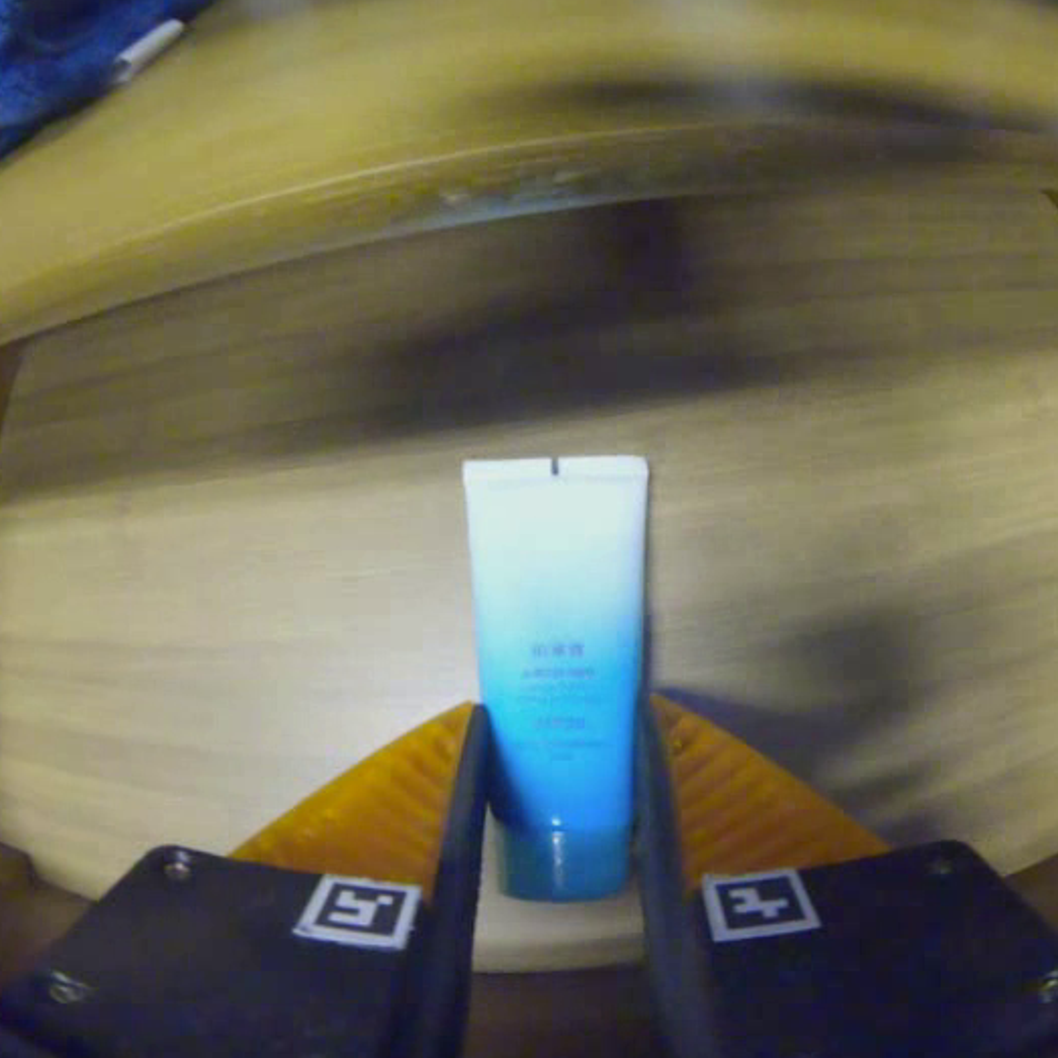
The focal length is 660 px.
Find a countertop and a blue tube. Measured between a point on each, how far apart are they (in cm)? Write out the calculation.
Countertop: pixel (472, 114), depth ≈ 9.3 cm
Blue tube: pixel (555, 660), depth ≈ 13.6 cm
Difference across the image ≈ 11.4 cm
Depth difference = 13.6 - 9.3 = 4.3 cm
Distance = √(difference across the image² + depth difference²) = √(11.4² + 4.3²) = 12.2 cm
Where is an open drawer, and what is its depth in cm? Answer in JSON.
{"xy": [189, 599], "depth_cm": 17.9}
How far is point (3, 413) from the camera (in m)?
0.210
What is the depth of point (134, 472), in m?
0.199
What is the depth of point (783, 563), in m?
0.178
